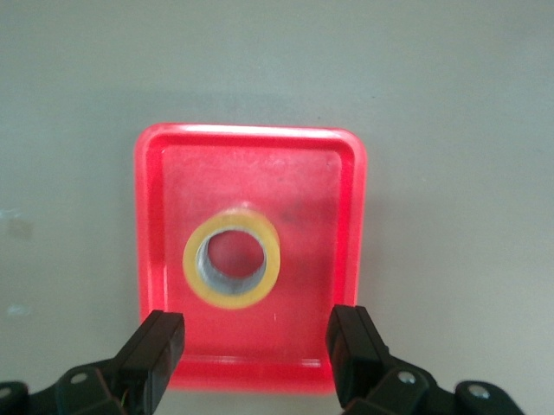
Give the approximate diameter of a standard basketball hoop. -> About 46 cm (18 inches)
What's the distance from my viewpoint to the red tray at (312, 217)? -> 42.0 centimeters
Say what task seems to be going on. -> A gripper seems to be picking up a roll of tape from a tray or placing it there.
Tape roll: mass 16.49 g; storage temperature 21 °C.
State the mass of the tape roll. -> 16.49 g
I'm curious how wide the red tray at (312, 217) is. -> 26.7 centimeters
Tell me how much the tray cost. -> I can't tell the tray's price from the photo.
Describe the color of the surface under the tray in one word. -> Gray
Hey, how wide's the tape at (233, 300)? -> 11.1 centimeters
